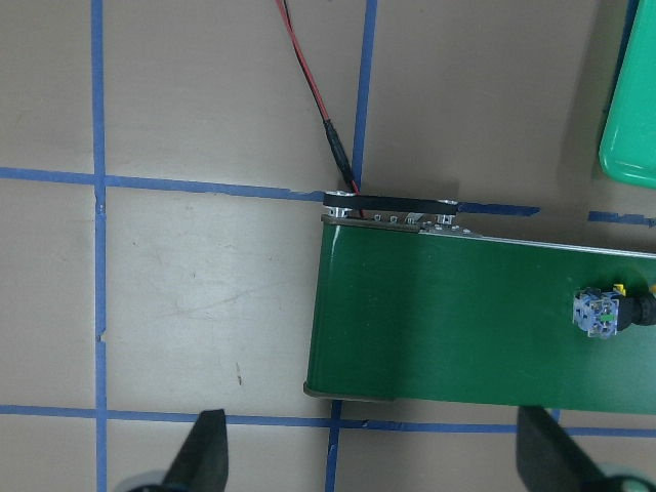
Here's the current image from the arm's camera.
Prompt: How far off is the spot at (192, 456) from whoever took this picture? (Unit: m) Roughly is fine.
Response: Roughly 0.12 m.

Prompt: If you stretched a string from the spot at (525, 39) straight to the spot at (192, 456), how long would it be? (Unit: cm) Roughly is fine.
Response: The distance is about 46 cm.

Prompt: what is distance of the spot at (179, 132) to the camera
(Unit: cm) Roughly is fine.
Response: 44 cm, roughly.

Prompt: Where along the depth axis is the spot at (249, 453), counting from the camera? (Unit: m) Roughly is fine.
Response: It's roughly 0.50 m from the lens.

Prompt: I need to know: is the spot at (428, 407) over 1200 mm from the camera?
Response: no

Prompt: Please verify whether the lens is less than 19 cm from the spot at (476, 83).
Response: no

